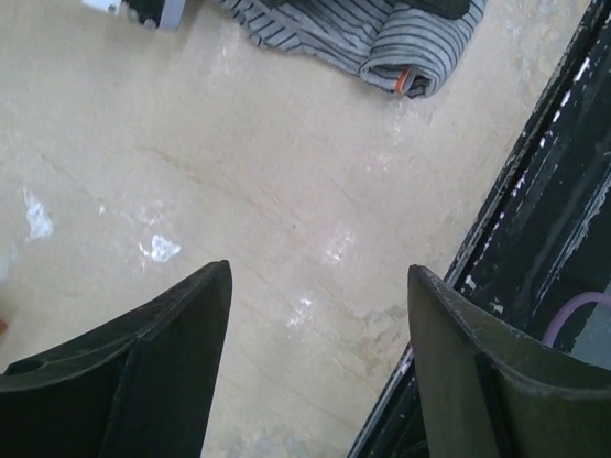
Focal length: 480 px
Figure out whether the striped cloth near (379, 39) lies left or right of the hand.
right

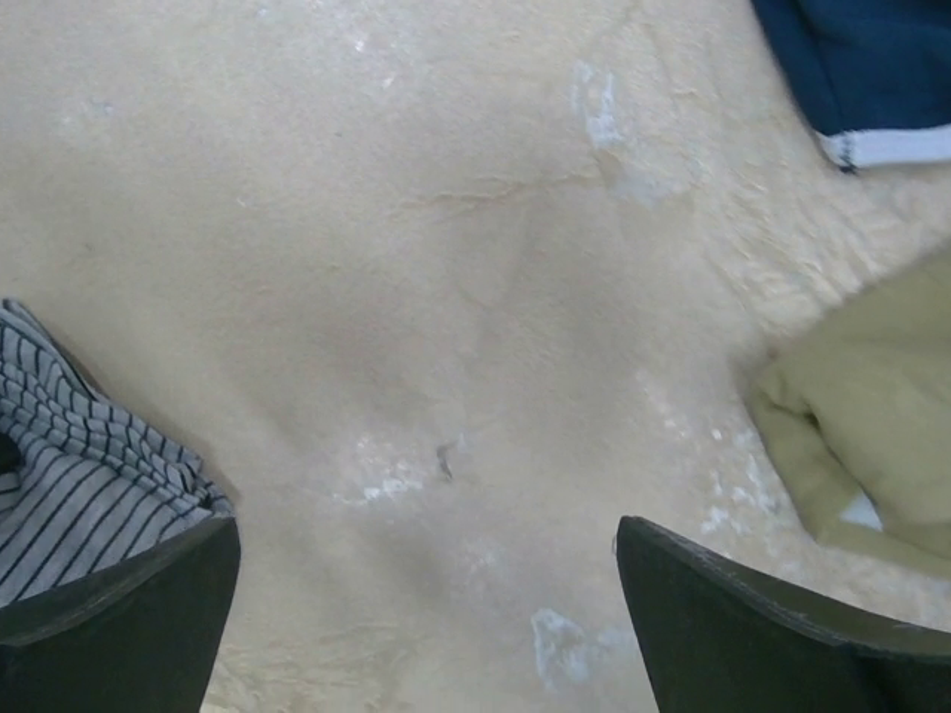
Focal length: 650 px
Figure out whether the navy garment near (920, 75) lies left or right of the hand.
right

